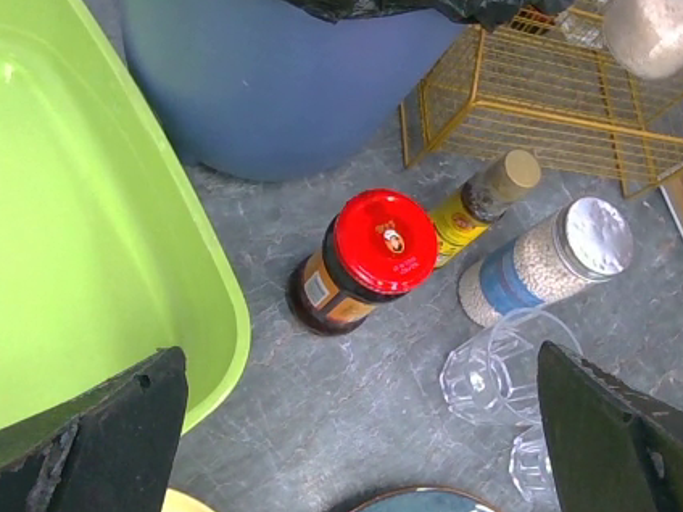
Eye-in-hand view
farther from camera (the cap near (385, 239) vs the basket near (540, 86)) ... basket
